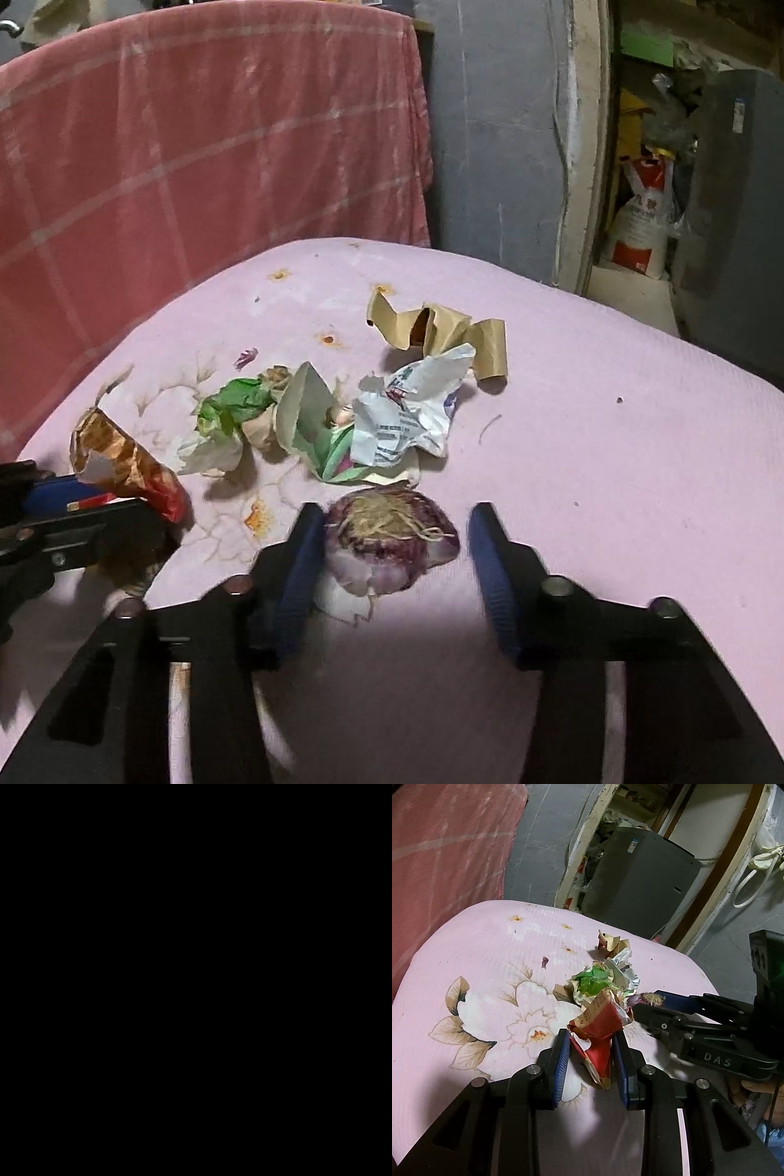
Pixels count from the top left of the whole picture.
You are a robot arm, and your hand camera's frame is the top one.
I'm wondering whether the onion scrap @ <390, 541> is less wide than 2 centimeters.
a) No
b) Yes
a)
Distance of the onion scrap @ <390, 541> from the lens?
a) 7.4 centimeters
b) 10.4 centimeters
b)
